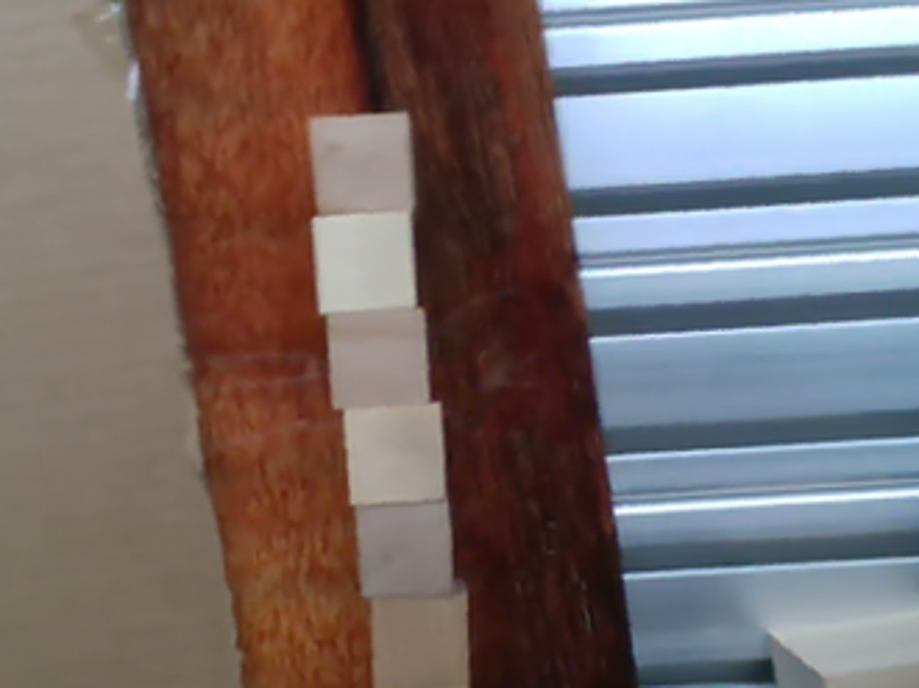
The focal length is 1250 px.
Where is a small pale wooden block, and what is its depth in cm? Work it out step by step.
Location: (419, 625)
Opposite edges: (375, 646), (467, 643)
Apparent size = sqrt((467 - 375)^2 + (646 - 643)^2) = 92 px
Physical size ≈ 2.8 cm
Depth = focal length * physical size / apparent size = 1250 * 2.8 / 92 = 38.0 cm
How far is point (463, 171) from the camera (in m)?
0.410
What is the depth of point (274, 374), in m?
0.411
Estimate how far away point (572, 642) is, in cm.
41.7
